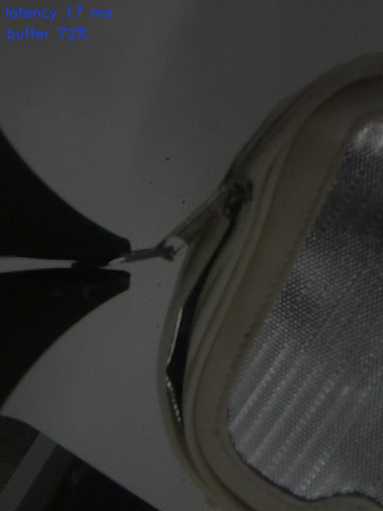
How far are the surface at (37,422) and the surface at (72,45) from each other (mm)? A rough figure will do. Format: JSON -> {"estimate_mm": 263}
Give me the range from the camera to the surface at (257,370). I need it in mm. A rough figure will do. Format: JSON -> {"estimate_mm": 113}
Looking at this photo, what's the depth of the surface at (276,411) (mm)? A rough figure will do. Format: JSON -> {"estimate_mm": 114}
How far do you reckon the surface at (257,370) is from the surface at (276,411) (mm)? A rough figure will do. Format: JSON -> {"estimate_mm": 13}
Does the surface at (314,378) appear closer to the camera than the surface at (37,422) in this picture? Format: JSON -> {"estimate": true}
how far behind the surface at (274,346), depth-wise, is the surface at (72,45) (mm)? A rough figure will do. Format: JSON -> {"estimate_mm": 145}
